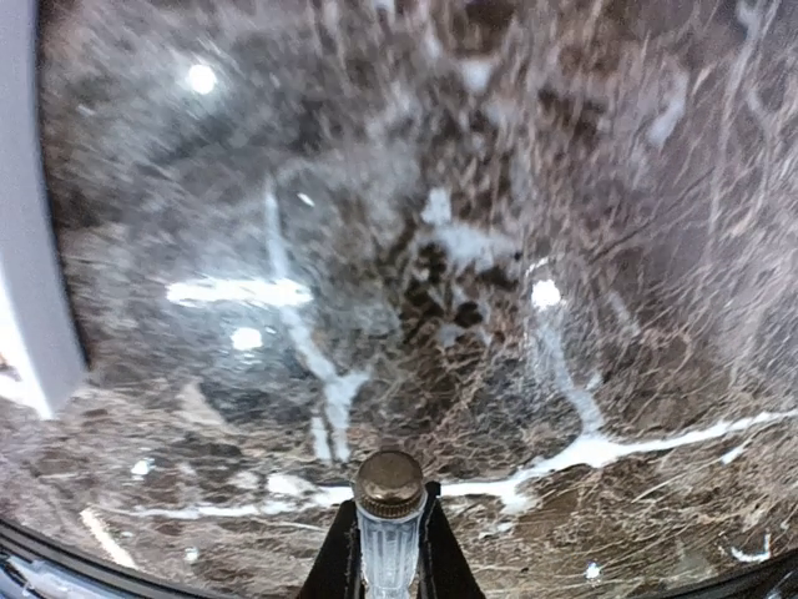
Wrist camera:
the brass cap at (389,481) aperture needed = 1.3 cm
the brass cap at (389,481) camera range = 7.6 cm
